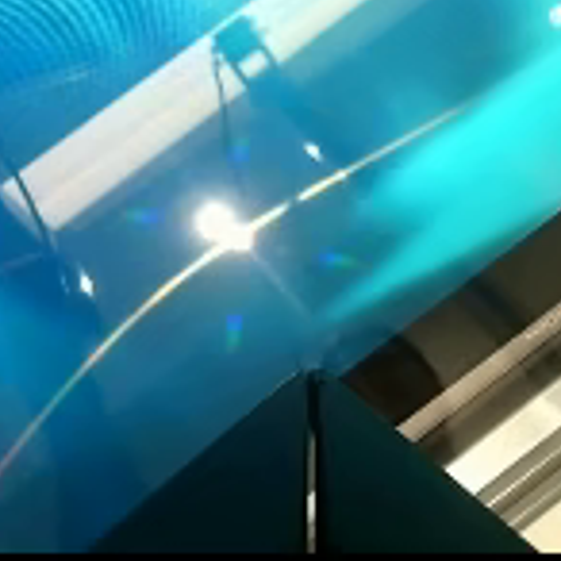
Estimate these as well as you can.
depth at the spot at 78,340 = 0.280 m
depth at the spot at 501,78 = 0.286 m
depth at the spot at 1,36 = 0.229 m
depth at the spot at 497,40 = 0.278 m
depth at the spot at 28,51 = 0.233 m
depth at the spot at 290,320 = 0.303 m
